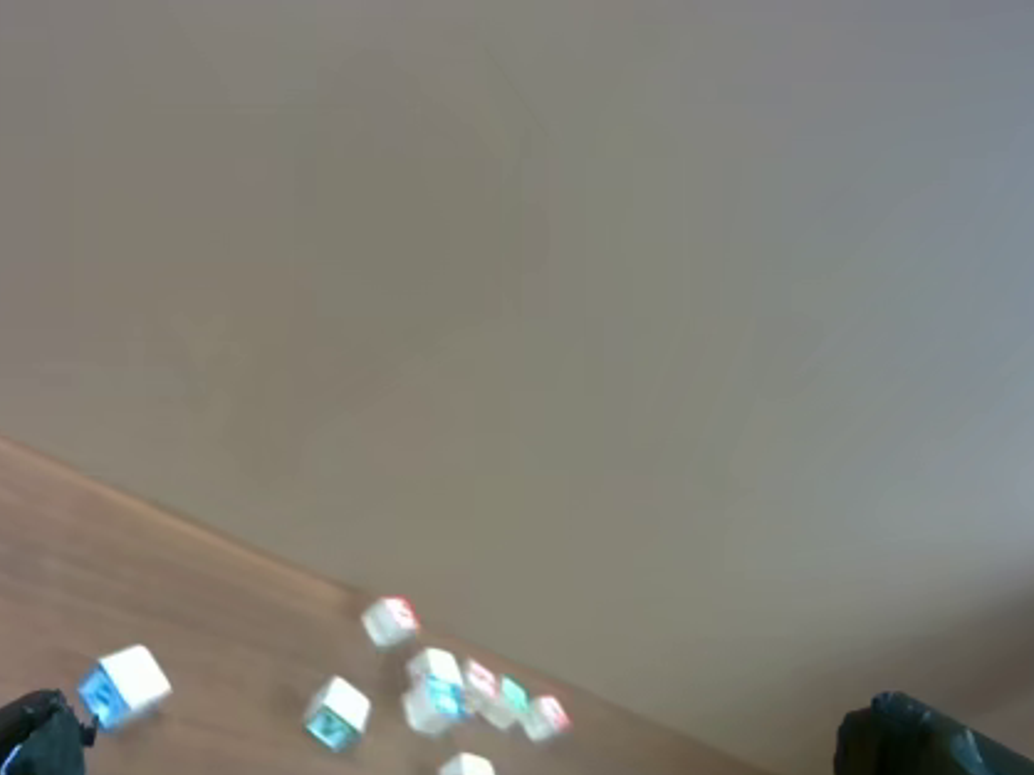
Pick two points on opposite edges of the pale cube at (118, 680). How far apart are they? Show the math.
True span ≈ 3.5 cm
Edges: (104, 660), (140, 713)
Span in pixels = √((140 - 104)² + (713 - 660)²) = 64 px
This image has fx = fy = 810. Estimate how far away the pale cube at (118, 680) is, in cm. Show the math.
Depth = focal length × true span / span in pixels = 810 × 3.5 / 64 = 44.3 cm
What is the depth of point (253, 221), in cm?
47.4
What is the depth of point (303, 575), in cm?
65.9
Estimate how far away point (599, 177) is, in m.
0.497
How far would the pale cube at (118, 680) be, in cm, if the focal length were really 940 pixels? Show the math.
Depth = focal length × true span / span in pixels = 940 × 3.5 / 64 = 51.4 cm
